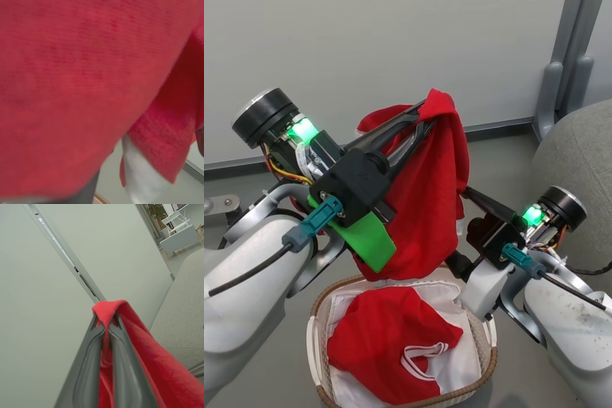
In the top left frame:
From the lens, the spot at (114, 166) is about 73 centimeters away.
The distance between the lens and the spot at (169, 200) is 63 centimeters.
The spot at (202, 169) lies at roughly 64 centimeters from the camera.
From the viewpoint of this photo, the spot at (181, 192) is 66 centimeters away.
